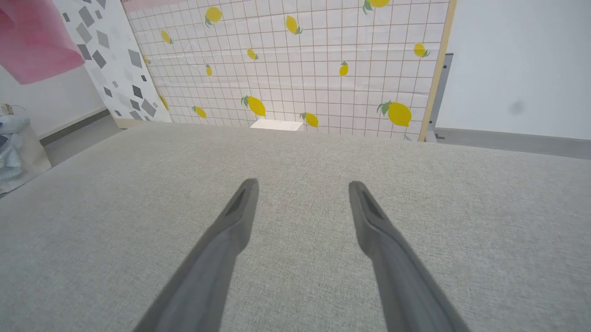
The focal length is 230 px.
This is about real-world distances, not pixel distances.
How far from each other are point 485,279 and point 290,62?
2.779 ft

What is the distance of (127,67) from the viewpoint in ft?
3.827

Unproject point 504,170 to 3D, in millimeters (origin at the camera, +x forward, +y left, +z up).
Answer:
(287, -268, -8)

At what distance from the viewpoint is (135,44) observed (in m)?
1.064

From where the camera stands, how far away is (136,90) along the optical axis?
124.4cm

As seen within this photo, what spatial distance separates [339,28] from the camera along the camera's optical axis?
2.416 ft

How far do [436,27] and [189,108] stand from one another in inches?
43.20

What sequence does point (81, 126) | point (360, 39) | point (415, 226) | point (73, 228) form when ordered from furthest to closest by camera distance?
point (81, 126) → point (360, 39) → point (73, 228) → point (415, 226)

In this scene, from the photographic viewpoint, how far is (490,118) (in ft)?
2.857

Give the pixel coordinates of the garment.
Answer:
(32,42)

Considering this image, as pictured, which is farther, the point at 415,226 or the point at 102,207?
the point at 102,207

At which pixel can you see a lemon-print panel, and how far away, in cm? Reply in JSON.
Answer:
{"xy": [323, 60], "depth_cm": 81.0}

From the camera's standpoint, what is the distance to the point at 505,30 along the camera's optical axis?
710 millimetres

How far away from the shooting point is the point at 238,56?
916 mm

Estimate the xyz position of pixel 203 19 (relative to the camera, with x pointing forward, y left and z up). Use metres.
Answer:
(0.877, 0.359, 0.565)

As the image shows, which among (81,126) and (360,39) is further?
(81,126)

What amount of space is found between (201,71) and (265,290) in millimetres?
1059

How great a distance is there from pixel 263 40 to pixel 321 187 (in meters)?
0.757

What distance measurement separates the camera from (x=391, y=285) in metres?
0.065
